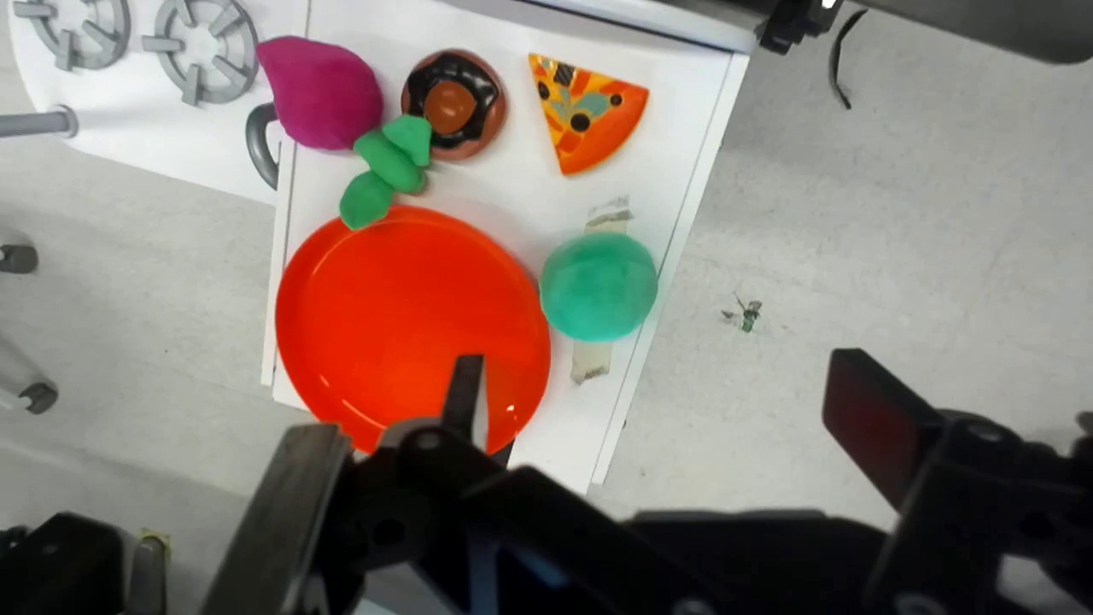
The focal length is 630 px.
1. How far should the jaws open to grab the brown donut near (454, 105) (metres)? Round it.
0.04 meters
2. Can you tell me which is farther away, the brown donut near (454, 105) or the orange plate near (410, 308)?
the orange plate
3. Could a parallel gripper set to 0.03 meters close around the smooth teal ball near (600, 287)? Return a boolean.
false
4. Estimate how far from the lens the magenta plush near (329, 93) is. Measure in metres. Round it.
0.34 meters
5. Give me the depth of the pizza slice near (587, 113). Measure in metres. Round it.
0.34 meters
6. Tell me the distance from the viewpoint to the smooth teal ball near (600, 287). Measure in metres. Round it.
0.33 meters
